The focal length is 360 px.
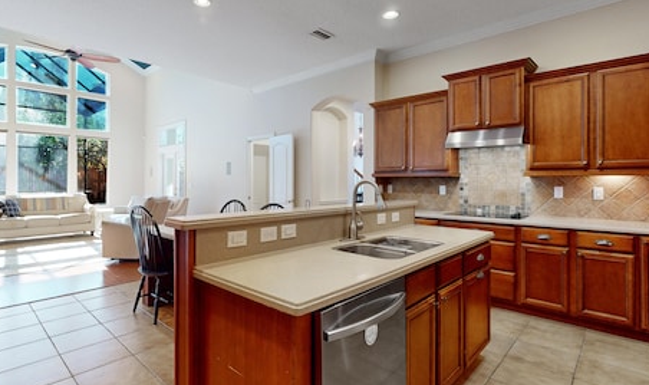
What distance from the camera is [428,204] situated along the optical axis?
484cm

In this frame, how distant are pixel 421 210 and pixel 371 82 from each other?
1848mm

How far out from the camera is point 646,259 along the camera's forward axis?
3119 mm

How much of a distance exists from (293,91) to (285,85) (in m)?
0.26

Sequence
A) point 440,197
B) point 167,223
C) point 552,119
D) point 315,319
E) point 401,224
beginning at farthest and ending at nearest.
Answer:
point 440,197
point 552,119
point 401,224
point 167,223
point 315,319

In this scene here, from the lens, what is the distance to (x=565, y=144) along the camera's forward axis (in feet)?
12.2

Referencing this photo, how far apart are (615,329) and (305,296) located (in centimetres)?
331

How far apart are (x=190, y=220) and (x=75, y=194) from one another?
8401 millimetres

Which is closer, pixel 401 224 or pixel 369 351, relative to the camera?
pixel 369 351

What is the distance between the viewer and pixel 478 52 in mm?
4456

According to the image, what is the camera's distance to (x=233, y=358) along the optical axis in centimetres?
143

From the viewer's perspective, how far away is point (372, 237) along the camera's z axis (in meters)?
2.54

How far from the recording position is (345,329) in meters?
1.34

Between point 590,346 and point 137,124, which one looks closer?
point 590,346

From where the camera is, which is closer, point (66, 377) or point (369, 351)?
point (369, 351)

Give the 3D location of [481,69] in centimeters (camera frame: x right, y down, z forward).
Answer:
(165, -131, 403)

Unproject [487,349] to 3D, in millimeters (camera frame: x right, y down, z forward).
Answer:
(1230, 1204, 2996)

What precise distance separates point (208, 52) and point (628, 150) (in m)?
4.72

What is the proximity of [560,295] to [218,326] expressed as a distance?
3194 millimetres

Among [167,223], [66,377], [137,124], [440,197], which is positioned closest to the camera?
[167,223]

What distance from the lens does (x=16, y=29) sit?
403cm

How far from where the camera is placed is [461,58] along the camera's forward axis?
4575 mm

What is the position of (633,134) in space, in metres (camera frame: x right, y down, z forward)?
(2.63, -0.51, 3.40)
